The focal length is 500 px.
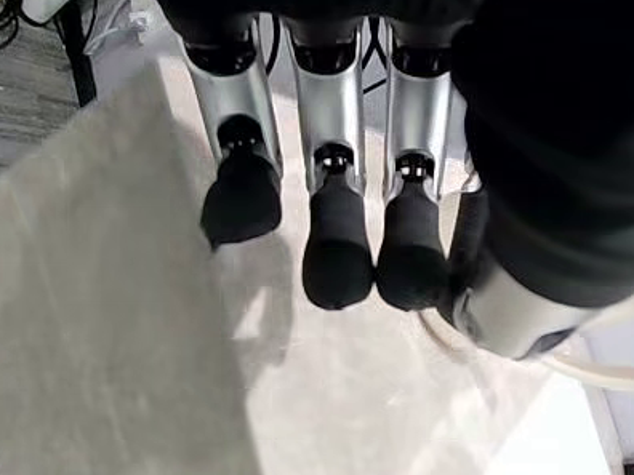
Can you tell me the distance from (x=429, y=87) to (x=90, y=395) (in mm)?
191

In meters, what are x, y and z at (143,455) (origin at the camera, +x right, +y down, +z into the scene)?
(-0.066, 0.085, 0.205)

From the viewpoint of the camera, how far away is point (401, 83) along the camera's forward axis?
0.413 feet

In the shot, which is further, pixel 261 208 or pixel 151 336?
pixel 151 336

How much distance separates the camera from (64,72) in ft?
3.186

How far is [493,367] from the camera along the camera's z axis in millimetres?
279

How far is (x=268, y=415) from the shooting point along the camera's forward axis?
160 mm

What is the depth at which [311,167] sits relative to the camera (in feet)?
0.490

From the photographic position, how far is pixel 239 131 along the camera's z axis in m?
0.126

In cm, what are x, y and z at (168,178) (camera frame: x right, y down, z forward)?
(-5.5, -2.2, 19.9)

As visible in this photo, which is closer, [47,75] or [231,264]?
[231,264]

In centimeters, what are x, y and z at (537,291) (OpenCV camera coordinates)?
(3.8, 1.0, 8.3)

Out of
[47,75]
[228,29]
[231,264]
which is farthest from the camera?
[47,75]

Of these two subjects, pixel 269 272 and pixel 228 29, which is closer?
pixel 228 29

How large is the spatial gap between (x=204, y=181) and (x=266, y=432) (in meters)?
0.090

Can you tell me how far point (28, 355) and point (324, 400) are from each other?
15.6 cm

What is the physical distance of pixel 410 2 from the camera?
7.1 centimetres

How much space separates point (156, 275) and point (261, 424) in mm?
76

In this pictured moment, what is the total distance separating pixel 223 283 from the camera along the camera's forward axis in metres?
0.169

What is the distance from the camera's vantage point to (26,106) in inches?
36.28

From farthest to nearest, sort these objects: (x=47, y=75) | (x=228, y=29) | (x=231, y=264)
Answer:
(x=47, y=75) > (x=231, y=264) > (x=228, y=29)

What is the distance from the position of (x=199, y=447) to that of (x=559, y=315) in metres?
0.142

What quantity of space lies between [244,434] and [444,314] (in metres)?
0.090
